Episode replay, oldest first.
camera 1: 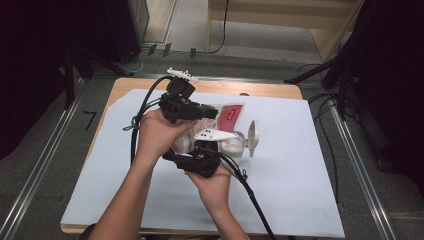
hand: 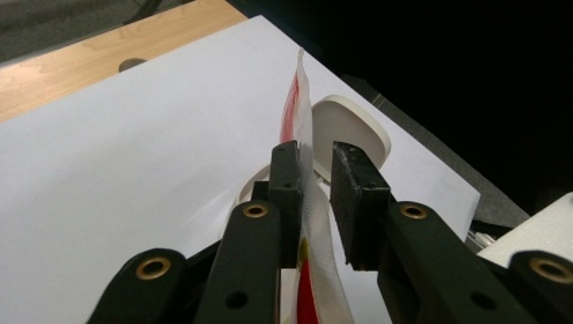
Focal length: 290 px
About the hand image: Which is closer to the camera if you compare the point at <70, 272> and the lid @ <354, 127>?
lid @ <354, 127>

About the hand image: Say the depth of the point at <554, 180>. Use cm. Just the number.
103.0

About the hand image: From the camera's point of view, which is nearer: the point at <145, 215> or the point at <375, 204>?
point at <375, 204>

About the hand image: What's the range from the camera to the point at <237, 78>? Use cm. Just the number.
44.1

